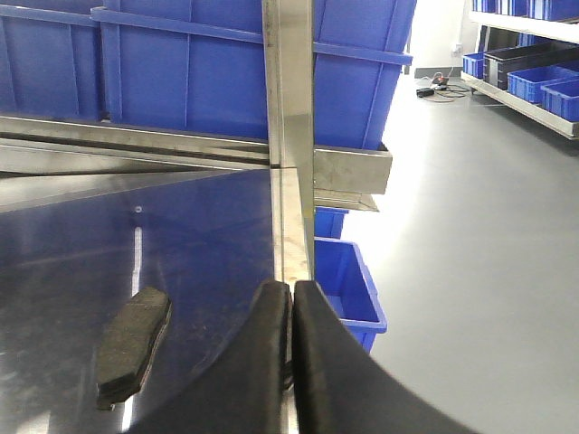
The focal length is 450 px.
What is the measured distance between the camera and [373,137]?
0.74m

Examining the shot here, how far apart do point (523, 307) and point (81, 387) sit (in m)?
1.64

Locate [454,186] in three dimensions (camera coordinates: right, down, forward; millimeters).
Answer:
(927, -88, 2490)

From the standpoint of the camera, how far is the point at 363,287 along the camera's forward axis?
44.42 inches

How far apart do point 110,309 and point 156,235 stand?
0.398 ft

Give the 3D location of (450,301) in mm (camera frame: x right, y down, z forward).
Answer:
(593, 363, 1641)

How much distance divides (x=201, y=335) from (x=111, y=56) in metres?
0.50

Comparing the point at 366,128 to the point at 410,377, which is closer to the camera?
the point at 366,128

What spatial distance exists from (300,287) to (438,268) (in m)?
1.82

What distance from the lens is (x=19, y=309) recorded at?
37.0cm

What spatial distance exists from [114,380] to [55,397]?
0.136 ft

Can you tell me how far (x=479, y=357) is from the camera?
1404mm

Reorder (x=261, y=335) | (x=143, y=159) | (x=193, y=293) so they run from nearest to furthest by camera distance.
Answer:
(x=261, y=335) → (x=193, y=293) → (x=143, y=159)

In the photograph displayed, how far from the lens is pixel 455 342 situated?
1.46 meters

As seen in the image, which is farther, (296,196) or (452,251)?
(452,251)

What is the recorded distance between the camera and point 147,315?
341mm

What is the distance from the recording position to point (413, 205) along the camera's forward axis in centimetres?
230.4

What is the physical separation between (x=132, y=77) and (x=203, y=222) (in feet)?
1.02

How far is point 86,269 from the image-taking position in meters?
0.42

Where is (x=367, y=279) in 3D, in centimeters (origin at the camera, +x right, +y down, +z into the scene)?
(20.2, 19.6, 113.0)

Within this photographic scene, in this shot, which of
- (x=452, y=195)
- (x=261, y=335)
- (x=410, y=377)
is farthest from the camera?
(x=452, y=195)

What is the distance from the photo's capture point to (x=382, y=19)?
2.161 feet

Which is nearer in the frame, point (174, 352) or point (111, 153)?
point (174, 352)
